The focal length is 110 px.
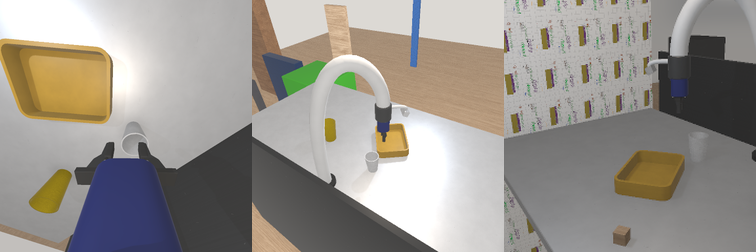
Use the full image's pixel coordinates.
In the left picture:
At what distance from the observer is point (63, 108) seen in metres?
0.295

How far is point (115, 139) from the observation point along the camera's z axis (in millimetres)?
339

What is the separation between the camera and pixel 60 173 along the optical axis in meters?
0.381

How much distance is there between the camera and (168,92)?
0.274 m

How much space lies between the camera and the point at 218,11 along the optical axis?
0.680 ft

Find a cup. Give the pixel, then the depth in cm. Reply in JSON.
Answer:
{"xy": [133, 139], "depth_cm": 30.8}

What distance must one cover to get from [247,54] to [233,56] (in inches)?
1.15

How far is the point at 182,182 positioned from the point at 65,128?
47.0cm

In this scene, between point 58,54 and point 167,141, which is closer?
point 58,54

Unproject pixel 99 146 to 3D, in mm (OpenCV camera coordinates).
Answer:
(-88, 67, 352)

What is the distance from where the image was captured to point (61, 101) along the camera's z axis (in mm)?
287

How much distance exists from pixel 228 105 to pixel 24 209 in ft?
3.125

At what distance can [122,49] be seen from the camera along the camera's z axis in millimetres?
237

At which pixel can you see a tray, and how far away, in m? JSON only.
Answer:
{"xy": [59, 80], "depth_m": 0.264}

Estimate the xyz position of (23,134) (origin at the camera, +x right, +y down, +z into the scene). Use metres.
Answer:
(-0.329, 0.028, 0.339)

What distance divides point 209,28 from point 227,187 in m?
0.411

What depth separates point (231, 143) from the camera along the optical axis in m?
0.371

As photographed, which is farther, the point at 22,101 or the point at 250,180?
the point at 250,180
